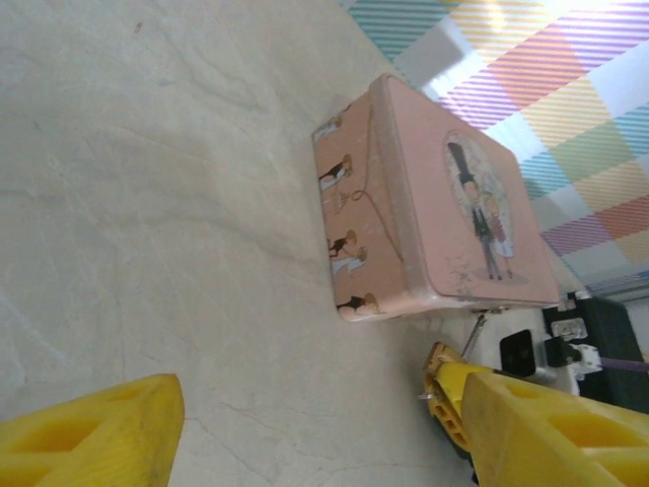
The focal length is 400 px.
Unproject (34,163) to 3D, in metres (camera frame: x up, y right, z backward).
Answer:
(0.041, -0.144, -0.199)

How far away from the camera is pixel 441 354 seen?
31.8 centimetres

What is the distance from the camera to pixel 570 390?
31.4 cm

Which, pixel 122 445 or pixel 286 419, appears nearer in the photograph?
pixel 122 445

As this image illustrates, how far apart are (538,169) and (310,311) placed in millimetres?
521

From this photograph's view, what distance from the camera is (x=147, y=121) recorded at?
25.0 centimetres

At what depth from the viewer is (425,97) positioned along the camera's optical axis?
0.336 metres

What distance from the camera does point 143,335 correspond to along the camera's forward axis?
0.684ft

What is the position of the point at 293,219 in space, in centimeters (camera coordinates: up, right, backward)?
(1.9, -1.9, -30.9)

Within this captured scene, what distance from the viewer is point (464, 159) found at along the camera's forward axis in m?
0.352

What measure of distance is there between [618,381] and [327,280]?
455 mm

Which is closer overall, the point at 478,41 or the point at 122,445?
the point at 122,445

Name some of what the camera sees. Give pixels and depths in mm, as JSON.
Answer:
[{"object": "tiny silver pin", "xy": [427, 395], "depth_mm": 316}, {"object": "tin", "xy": [447, 202], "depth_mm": 303}]

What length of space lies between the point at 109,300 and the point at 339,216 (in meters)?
0.177

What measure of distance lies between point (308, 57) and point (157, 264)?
0.271 metres

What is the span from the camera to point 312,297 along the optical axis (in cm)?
29.6

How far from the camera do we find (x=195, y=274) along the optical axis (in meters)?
0.239
